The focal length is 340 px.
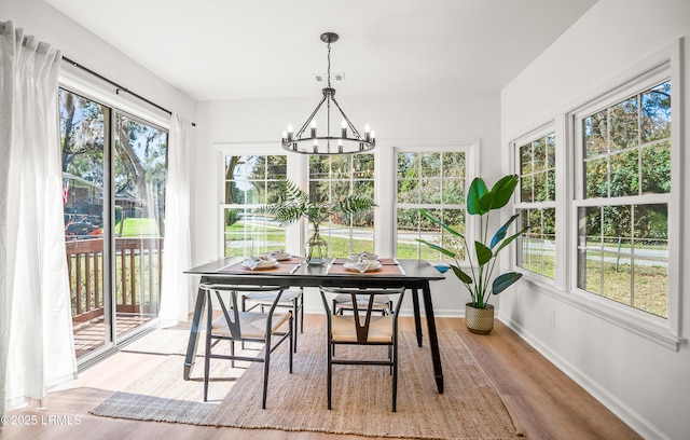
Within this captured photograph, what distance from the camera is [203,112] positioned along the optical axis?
4.25 m

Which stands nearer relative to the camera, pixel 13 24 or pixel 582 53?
pixel 13 24

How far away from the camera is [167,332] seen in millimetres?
3445

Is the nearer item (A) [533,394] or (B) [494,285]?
(A) [533,394]

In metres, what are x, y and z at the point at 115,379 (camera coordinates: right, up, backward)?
(-1.68, -1.16, -2.49)

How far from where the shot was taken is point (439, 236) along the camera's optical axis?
4.09 m

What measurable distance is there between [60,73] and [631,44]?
12.2ft

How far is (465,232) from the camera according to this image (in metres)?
4.07

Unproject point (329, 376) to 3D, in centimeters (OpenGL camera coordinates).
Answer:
(-10, -96, -207)

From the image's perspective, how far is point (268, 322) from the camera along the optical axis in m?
2.15

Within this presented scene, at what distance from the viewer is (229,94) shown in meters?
4.04

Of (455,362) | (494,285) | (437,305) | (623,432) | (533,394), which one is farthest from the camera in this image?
(437,305)

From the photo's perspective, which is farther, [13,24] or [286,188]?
[286,188]

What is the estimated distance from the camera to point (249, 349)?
301 centimetres

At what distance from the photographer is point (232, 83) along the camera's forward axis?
12.2ft

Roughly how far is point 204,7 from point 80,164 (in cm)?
156

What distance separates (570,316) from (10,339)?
3746 millimetres

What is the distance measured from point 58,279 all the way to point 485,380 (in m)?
3.03

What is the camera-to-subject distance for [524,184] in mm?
3533

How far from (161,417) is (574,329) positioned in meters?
2.89

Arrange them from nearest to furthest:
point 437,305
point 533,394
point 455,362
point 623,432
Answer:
point 623,432
point 533,394
point 455,362
point 437,305

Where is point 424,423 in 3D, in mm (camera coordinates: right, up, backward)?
(459, -1178, -1973)

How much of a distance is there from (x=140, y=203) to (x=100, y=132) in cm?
76
